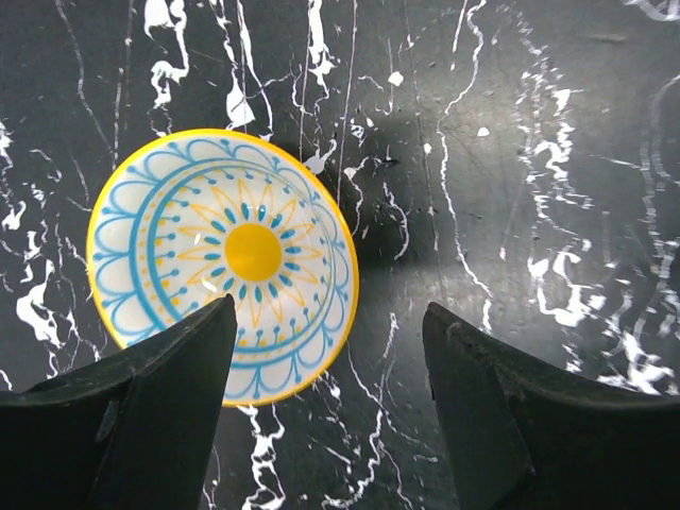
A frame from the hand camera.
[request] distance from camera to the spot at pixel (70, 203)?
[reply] 24.0 centimeters
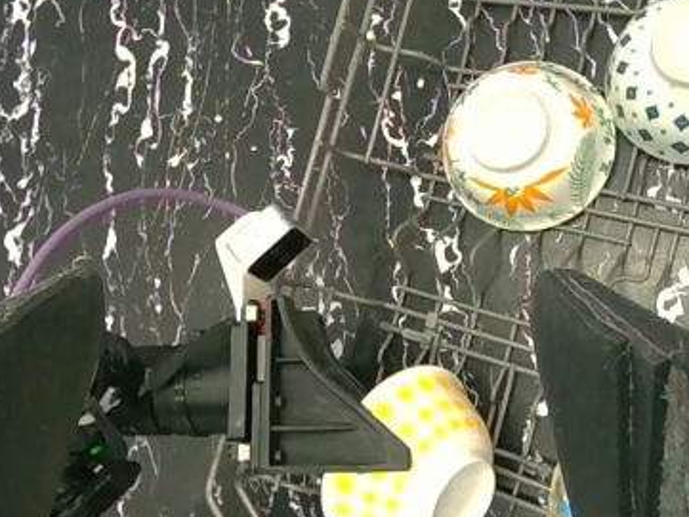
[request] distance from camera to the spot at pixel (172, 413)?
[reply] 45.8 centimeters
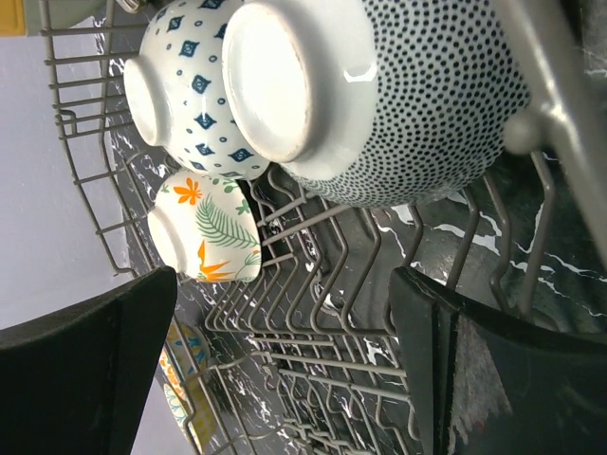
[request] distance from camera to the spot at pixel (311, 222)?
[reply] 24.9 centimeters
